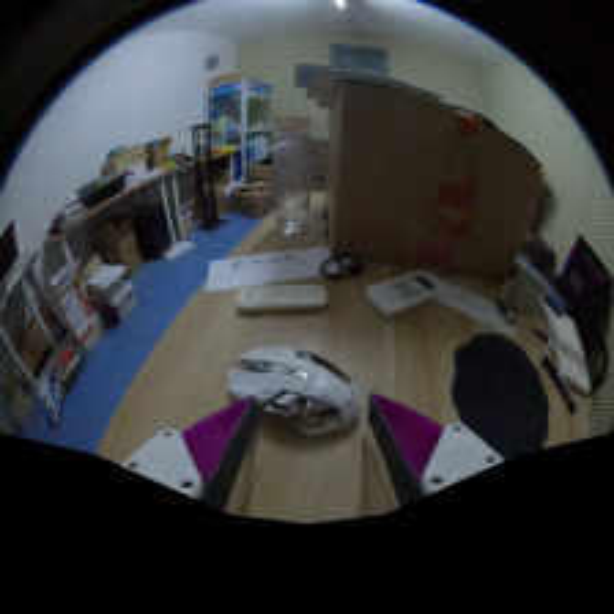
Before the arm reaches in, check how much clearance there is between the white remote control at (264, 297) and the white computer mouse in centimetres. about 8.6 centimetres
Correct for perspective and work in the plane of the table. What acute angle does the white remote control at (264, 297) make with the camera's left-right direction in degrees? about 2 deg
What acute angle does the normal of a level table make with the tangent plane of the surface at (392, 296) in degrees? about 88 deg
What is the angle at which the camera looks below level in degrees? about 42 deg
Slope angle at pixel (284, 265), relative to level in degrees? about 1 deg
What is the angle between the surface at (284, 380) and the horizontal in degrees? about 12 deg
